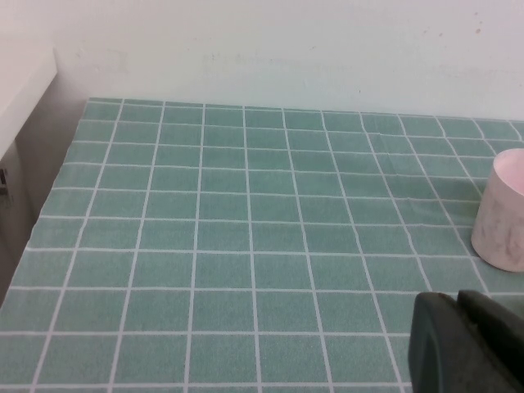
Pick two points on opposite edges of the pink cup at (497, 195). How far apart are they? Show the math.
Actual span ~ 10.1 cm
Opposite edges: (497, 155), (497, 267)
Span in pixels = 267 - 155 = 112 px
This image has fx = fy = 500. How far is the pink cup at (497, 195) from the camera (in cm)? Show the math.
Depth = focal length * actual span / span in pixels = 500 * 10.1 / 112 = 45.1 cm
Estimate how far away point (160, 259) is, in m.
0.422
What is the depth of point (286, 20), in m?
0.586
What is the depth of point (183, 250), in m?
0.432
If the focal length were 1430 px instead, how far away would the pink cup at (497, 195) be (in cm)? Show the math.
Depth = focal length * actual span / span in pixels = 1430 * 10.1 / 112 = 129.0 cm
